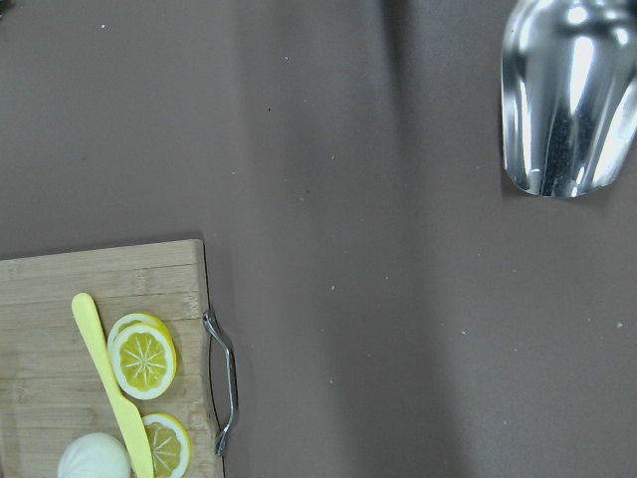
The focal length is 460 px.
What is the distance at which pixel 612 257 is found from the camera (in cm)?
31.5

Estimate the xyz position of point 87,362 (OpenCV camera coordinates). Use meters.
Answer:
(-0.202, 0.109, 0.400)

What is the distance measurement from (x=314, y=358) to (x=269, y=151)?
0.17 metres

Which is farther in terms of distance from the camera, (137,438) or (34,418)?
(34,418)

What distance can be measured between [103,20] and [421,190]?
12.81 inches

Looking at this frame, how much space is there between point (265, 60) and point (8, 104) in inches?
10.37

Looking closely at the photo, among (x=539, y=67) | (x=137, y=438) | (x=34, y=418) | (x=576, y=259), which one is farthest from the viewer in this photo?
(x=34, y=418)

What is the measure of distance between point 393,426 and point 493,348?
95 millimetres

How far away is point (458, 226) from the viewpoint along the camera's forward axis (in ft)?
1.11

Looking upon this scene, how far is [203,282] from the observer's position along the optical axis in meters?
0.38

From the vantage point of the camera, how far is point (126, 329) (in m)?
0.37

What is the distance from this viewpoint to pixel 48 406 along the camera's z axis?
16.25 inches

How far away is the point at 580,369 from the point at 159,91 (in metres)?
0.40

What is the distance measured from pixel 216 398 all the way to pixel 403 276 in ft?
0.61

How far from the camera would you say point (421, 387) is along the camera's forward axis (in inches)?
13.54

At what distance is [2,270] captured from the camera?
43.0 centimetres

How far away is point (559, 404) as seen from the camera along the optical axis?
1.053 ft

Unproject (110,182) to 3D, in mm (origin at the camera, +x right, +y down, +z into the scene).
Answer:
(-187, -49, 412)

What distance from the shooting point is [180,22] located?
0.40 m

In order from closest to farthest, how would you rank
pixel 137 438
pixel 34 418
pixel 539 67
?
pixel 539 67, pixel 137 438, pixel 34 418

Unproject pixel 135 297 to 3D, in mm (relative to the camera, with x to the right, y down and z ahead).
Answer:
(-154, 50, 387)

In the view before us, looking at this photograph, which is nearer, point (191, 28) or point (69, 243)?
point (191, 28)

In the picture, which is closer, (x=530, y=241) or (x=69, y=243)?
(x=530, y=241)
